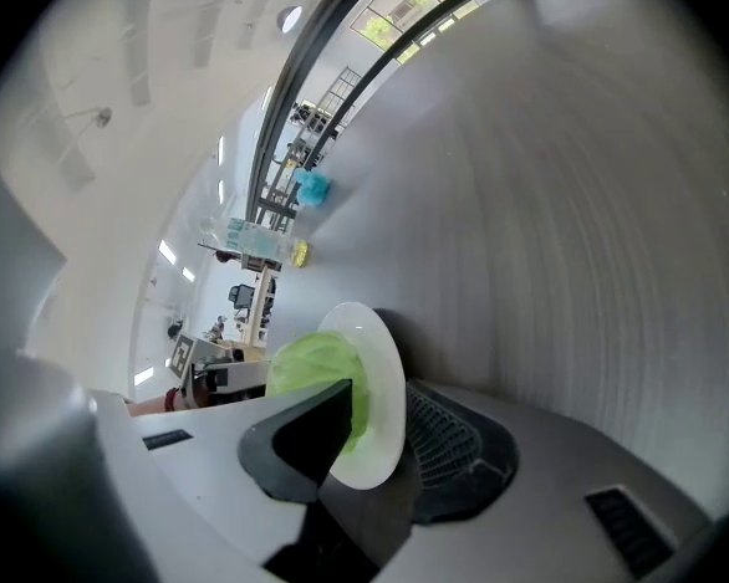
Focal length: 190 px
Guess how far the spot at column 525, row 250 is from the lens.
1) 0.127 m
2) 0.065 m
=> 2
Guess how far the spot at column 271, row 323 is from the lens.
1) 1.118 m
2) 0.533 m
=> 2
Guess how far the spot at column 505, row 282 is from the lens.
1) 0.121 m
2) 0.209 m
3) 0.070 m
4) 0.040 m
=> 3
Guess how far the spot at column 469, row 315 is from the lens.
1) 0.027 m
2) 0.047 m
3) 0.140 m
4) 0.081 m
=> 4
